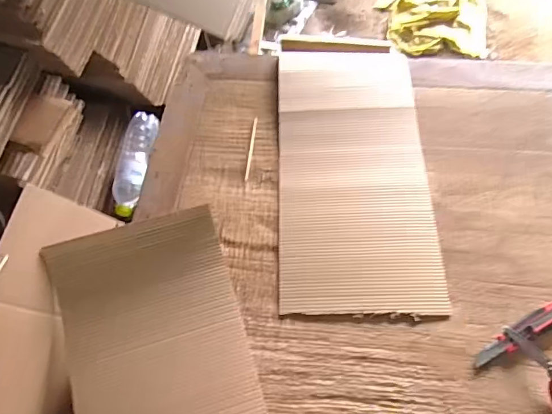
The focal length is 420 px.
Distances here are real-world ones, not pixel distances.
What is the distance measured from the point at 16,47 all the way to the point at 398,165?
694mm

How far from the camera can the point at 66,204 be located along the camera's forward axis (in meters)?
0.731

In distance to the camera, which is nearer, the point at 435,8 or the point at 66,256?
the point at 66,256

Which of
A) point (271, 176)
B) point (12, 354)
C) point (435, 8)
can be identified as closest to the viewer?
point (12, 354)

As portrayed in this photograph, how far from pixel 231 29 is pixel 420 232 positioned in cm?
49.0

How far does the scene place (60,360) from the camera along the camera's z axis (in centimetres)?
69.7

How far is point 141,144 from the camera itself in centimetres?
89.0

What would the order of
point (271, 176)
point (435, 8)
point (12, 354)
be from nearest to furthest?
point (12, 354)
point (271, 176)
point (435, 8)

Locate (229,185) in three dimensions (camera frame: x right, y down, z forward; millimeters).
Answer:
(-93, -42, 845)

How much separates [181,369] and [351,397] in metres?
0.292

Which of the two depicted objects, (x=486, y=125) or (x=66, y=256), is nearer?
(x=66, y=256)

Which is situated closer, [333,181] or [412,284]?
[412,284]

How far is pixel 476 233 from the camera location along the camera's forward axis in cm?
75.8

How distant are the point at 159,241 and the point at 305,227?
0.874 feet

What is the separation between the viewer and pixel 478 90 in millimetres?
887

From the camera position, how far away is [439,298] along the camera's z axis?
27.79 inches

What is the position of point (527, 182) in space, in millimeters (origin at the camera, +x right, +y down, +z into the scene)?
(473, -46, 793)

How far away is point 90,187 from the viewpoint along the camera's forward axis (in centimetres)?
83.4

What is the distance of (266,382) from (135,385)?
219mm

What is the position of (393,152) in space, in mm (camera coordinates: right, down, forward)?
(239, -110, 861)

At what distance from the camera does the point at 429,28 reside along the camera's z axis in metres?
1.676

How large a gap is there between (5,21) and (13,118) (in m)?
0.144

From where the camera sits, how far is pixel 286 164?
2.814 ft
